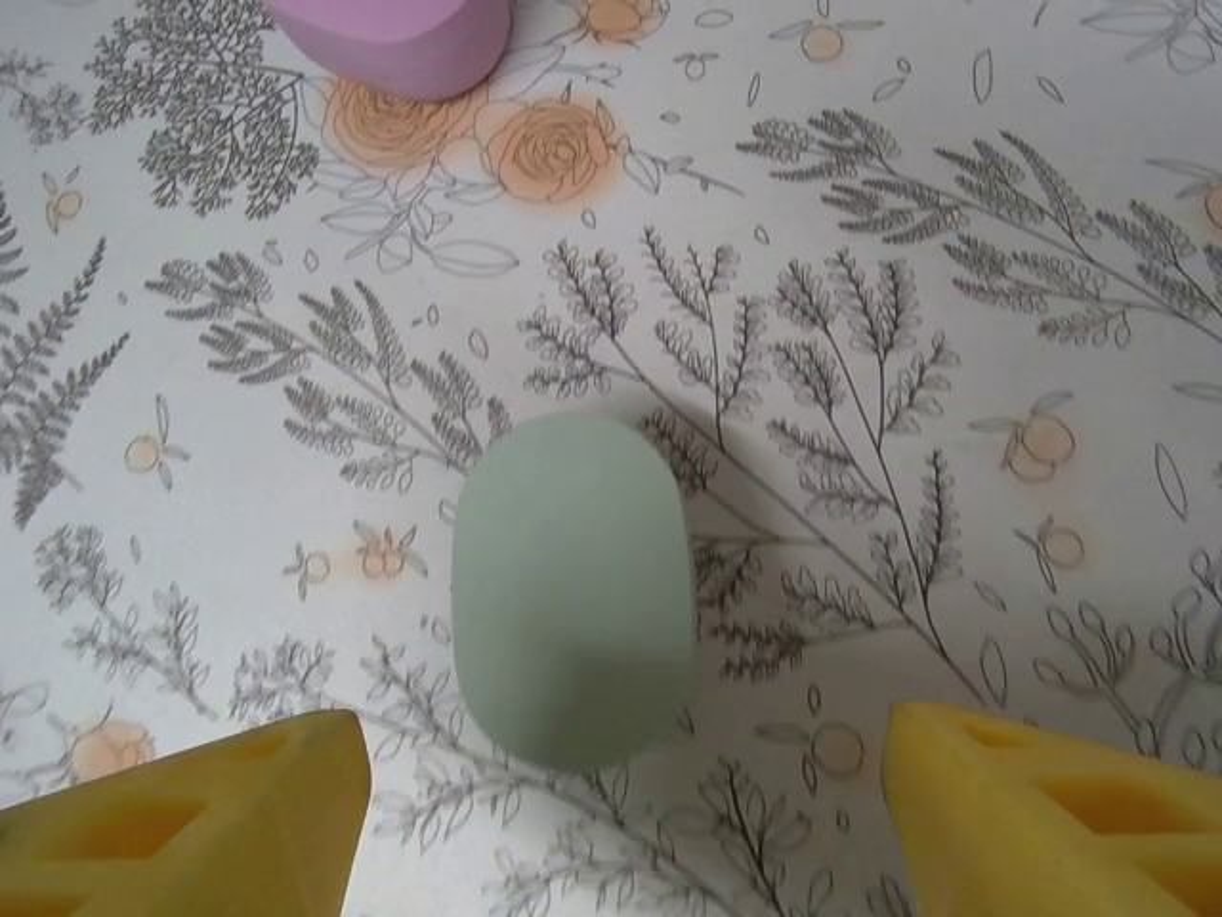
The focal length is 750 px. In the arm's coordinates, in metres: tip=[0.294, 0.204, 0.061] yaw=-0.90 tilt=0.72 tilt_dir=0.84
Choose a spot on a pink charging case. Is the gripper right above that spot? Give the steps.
Pink charging case: pixel (413, 48)
Where the gripper would land: (648, 724)
Error right in the picture ≈ -0.045 m
Error up in the picture ≈ 0.135 m
Picture right, in the arm's axes = (cos(yaw), sin(yaw)) = (cos(-0.90), sin(-0.90)) = (0.622, -0.783)
Picture up, in the arm's axes = (-sin(yaw), cos(yaw)) = (0.783, 0.622)
Move = error right × picture right + error up × picture up = -0.045 × (0.622, -0.783) + 0.135 × (0.783, 0.622) = (0.078, 0.119) m
Target = tip + move = (0.294, 0.204) + (0.078, 0.119) = (0.372, 0.323) m
Distance to move = √(0.078² + 0.119²) = 0.142 m
Lined up (within 0.02 m)? 0.142 ≥ 0.02, so no
